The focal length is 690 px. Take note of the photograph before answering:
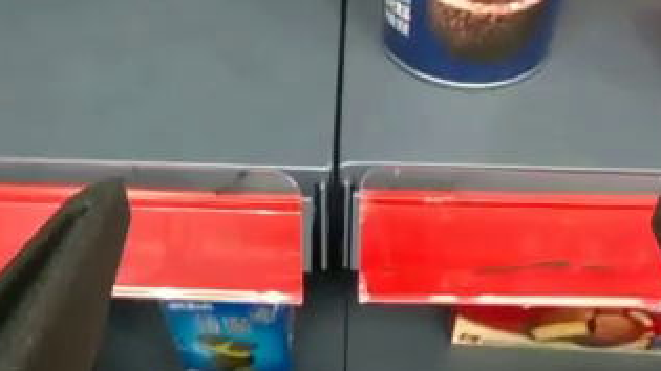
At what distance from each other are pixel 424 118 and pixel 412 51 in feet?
0.09

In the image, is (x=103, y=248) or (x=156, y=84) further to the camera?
(x=156, y=84)

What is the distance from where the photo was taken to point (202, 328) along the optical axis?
521 millimetres

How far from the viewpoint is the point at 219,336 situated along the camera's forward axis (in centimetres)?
52.8

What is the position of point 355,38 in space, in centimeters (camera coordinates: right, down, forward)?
(1.0, -5.8, 27.6)

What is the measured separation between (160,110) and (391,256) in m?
0.10

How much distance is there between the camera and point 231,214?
230 mm

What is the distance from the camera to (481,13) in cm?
23.1

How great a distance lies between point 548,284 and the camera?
0.23 meters

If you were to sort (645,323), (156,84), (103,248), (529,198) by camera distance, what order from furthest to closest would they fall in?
(645,323) → (156,84) → (529,198) → (103,248)

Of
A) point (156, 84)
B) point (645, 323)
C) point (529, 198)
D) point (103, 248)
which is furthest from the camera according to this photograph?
point (645, 323)

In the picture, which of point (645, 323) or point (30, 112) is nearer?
point (30, 112)

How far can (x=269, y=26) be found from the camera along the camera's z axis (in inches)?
11.18

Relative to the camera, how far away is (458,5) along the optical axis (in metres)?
0.23

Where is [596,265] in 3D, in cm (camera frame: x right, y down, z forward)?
(8.8, 2.6, 22.2)

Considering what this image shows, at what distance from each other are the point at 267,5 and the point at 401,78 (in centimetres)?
7.2

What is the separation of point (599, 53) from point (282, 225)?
14.0 centimetres

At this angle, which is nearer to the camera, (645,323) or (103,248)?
(103,248)

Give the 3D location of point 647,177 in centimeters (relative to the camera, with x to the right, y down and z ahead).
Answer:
(10.4, -0.3, 22.1)

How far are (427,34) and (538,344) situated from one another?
0.43 meters

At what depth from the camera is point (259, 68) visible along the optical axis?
266mm

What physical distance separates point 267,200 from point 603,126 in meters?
0.12

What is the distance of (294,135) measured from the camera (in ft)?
0.79
